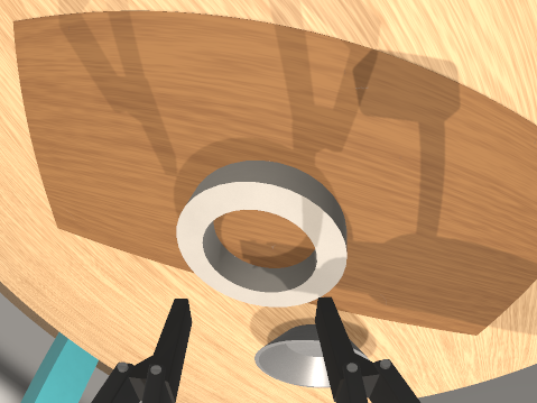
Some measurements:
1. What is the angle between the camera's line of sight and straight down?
~38 degrees
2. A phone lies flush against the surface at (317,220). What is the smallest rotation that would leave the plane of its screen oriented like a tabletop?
~0 degrees
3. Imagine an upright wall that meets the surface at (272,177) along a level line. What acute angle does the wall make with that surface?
~0 degrees
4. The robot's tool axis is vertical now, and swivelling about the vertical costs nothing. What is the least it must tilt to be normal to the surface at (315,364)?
~51 degrees
